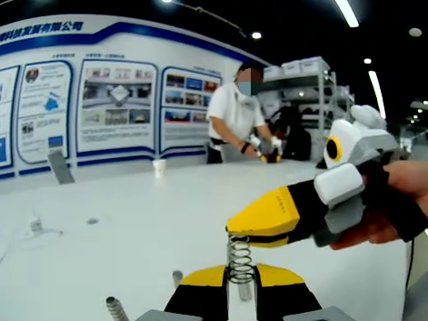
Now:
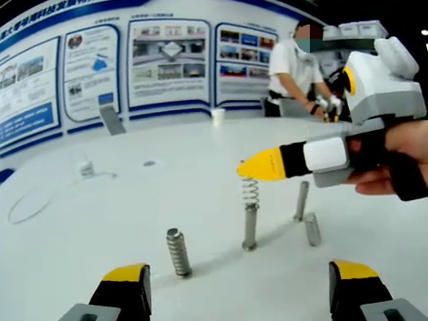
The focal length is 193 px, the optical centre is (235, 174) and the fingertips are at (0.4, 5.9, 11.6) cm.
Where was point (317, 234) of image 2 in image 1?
[248, 290]
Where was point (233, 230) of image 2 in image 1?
[167, 293]
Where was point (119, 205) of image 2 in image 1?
[66, 266]
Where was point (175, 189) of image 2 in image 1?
[116, 251]
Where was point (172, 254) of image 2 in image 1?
[114, 318]
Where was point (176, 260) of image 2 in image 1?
out of view
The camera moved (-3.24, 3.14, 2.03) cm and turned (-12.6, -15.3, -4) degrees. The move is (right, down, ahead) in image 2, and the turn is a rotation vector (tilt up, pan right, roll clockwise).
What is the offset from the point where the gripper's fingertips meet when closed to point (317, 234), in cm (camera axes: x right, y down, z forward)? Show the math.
In image 1: (248, 290)
Lens distortion: too large to triangulate
Estimated depth ≈ 22.0 cm
Right of the camera ≈ 10.3 cm
Down from the camera ≈ 7.6 cm
From the fingertips = (right, down, depth) − fingertips = (10.3, 7.6, 22.0) − (0.4, 5.9, 11.6) = (9.9, 1.7, 10.4) cm
Would the fingertips close on that exact spot? no
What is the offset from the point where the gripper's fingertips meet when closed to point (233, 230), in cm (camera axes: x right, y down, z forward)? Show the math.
In image 1: (167, 293)
Lens distortion: too large to triangulate
Estimated depth ≈ 24.1 cm
Right of the camera ≈ -0.4 cm
Down from the camera ≈ 7.2 cm
From the fingertips = (right, down, depth) − fingertips = (-0.4, 7.2, 24.1) − (0.4, 5.9, 11.6) = (-0.8, 1.3, 12.5) cm
Would the fingertips close on that exact spot? no
